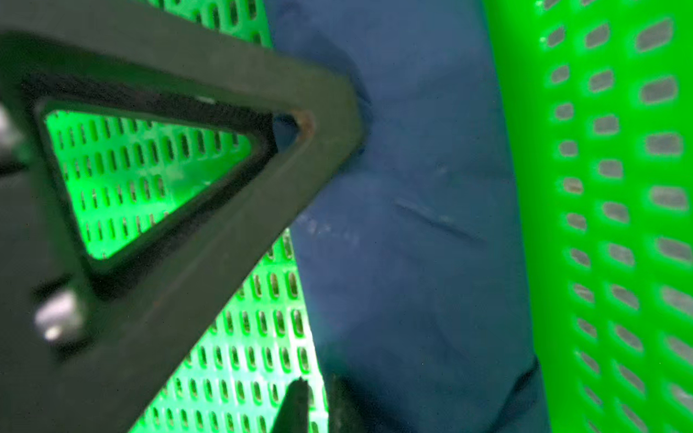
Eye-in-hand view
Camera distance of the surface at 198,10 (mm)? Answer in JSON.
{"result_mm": 118}
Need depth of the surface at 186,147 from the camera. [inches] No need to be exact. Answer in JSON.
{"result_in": 5}
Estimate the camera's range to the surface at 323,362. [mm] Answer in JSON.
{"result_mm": 107}
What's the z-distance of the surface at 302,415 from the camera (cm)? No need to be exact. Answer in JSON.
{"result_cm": 8}
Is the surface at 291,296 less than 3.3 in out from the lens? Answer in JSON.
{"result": false}
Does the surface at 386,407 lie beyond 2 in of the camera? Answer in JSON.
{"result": true}
